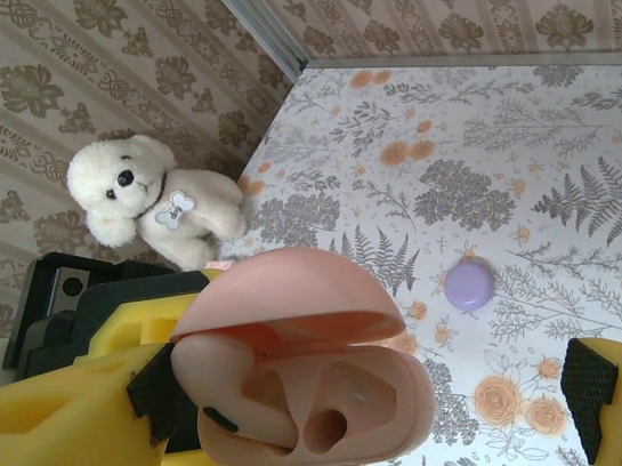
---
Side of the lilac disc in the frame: right.
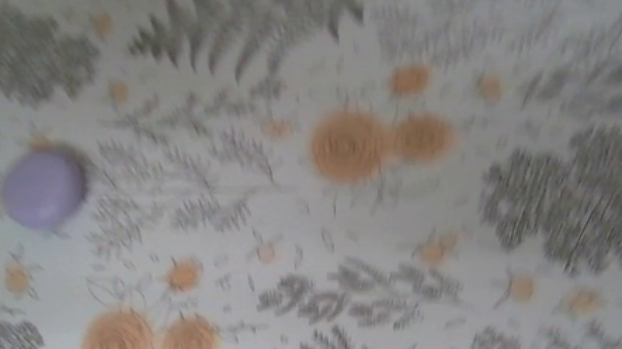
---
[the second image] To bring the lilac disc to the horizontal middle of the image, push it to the right.
